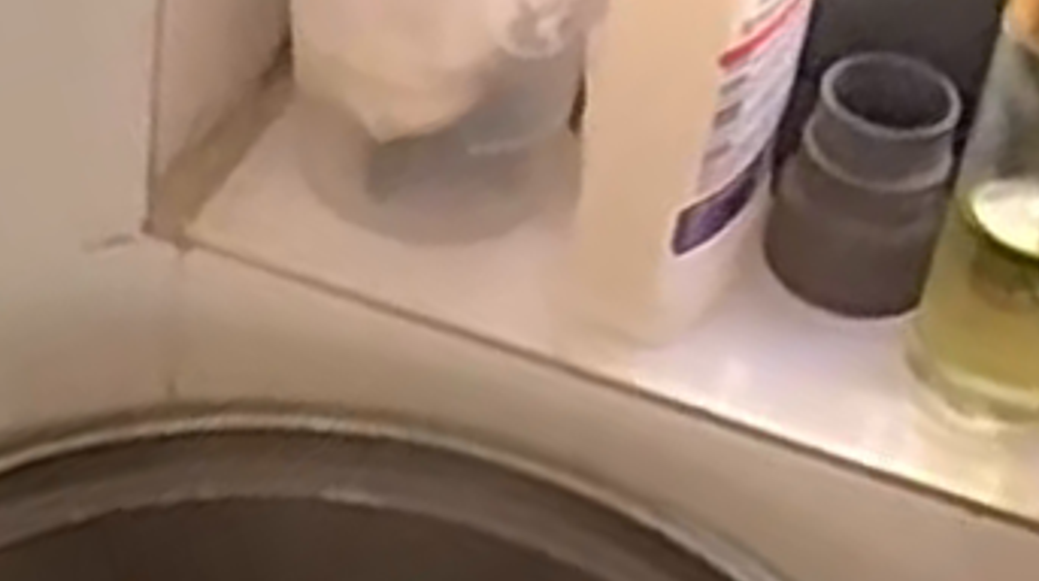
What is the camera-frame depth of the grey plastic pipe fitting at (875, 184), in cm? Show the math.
Opposite edges: (907, 54), (827, 311)
Real size parallel to the image plane: about 7.3 cm
Apparent size = sqrt((907 - 827)^2 + (311 - 54)^2) = 269 px
Focal length: about 2230 px
Distance = focal length * real size / apparent size = 2230 * 7.3 / 269 = 60.5 cm
